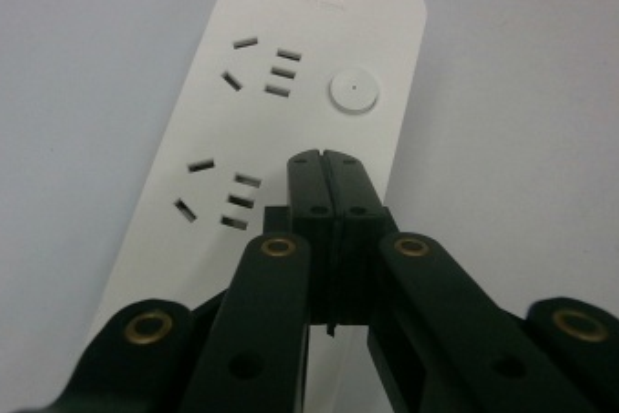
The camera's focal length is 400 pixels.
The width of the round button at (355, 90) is 0.6 in.
